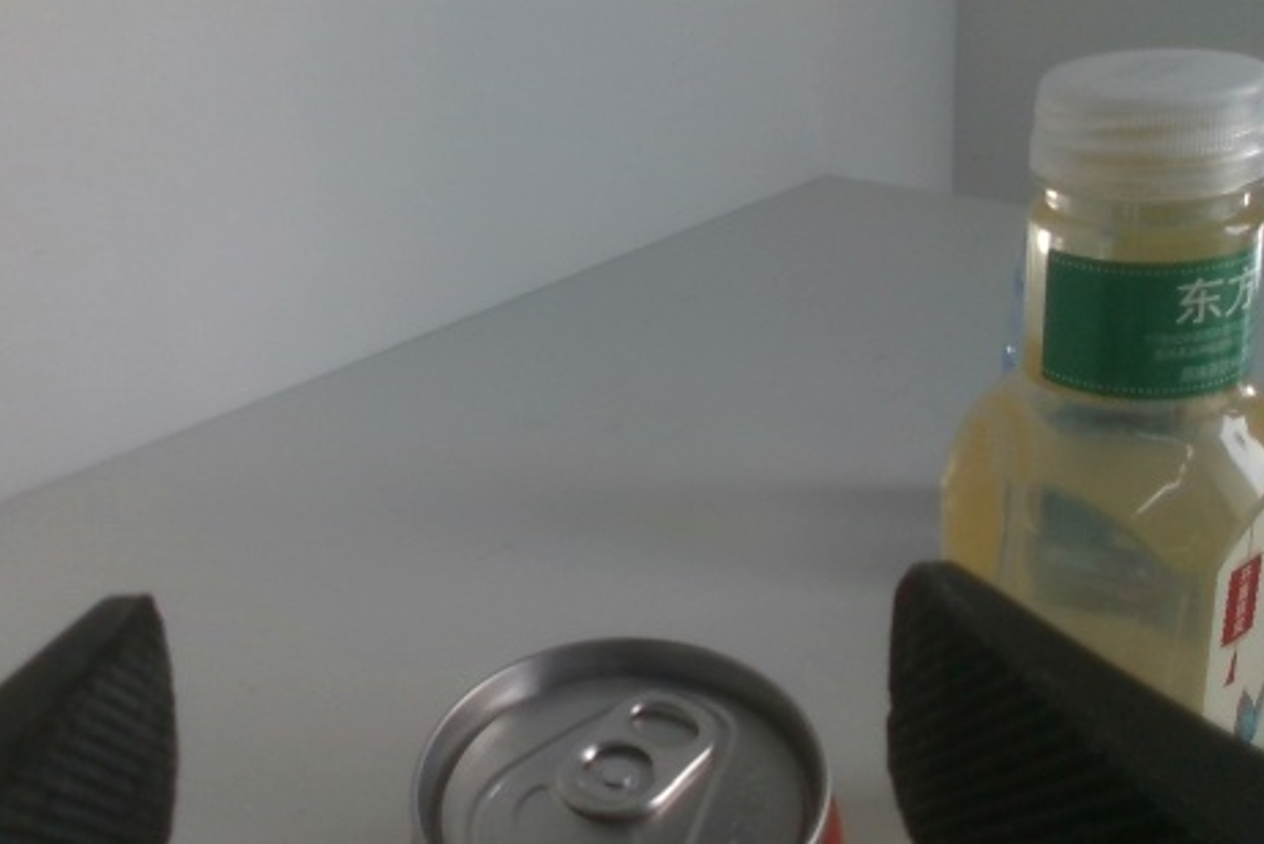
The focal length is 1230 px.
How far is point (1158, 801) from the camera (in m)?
0.076
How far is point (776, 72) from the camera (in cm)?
83.2
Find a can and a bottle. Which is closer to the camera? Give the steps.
Can: pixel (626, 738), depth: about 16.7 cm
Bottle: pixel (1131, 476), depth: about 23.9 cm
Depths: 16.7 < 23.9
Closer to the camera: can
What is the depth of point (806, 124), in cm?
86.4
